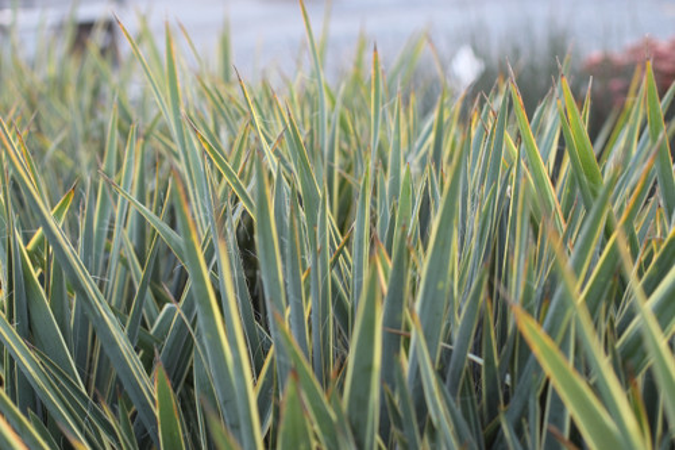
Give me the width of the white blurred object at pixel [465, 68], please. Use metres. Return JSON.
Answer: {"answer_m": 0.08}
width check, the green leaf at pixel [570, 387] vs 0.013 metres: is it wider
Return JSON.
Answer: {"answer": true}
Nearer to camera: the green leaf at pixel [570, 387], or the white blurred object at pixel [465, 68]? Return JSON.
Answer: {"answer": "green leaf"}
